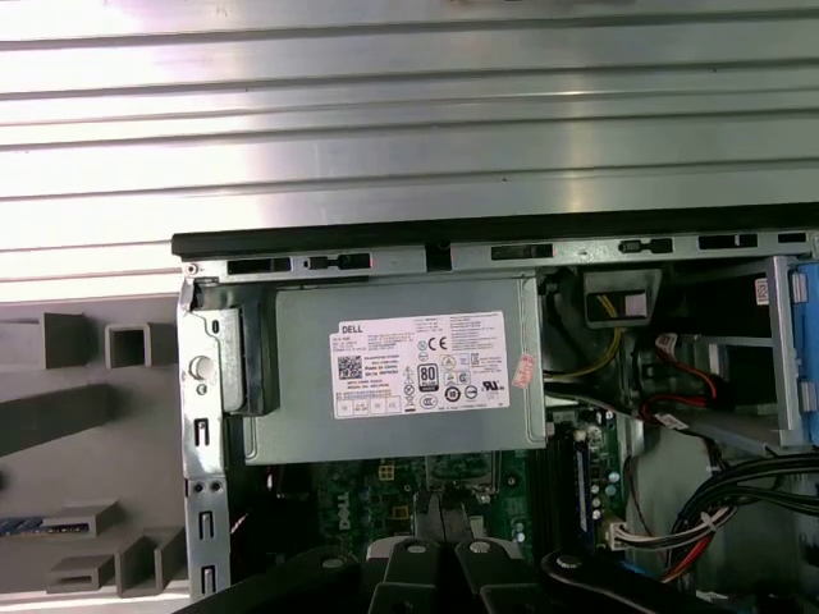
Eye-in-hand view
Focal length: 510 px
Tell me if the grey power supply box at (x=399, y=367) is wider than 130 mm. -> No.
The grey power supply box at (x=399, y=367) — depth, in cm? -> Approximately 22.5 cm.
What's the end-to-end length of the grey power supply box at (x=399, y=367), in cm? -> Approximately 11.6 cm.
